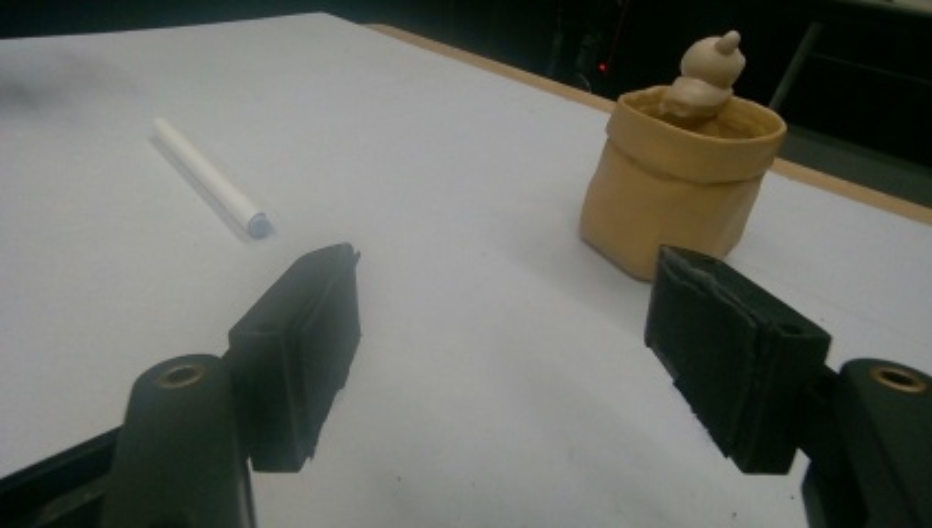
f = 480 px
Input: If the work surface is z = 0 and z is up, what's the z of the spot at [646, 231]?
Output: about 29 millimetres
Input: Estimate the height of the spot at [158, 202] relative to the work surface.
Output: about 0 millimetres
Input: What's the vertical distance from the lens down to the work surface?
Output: about 144 millimetres
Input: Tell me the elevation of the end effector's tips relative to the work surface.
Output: about 71 millimetres
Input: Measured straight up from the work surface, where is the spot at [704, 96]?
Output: about 80 millimetres
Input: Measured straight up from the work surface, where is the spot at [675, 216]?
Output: about 40 millimetres
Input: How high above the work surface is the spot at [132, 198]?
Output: about 0 millimetres
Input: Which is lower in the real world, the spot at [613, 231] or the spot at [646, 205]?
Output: the spot at [613, 231]
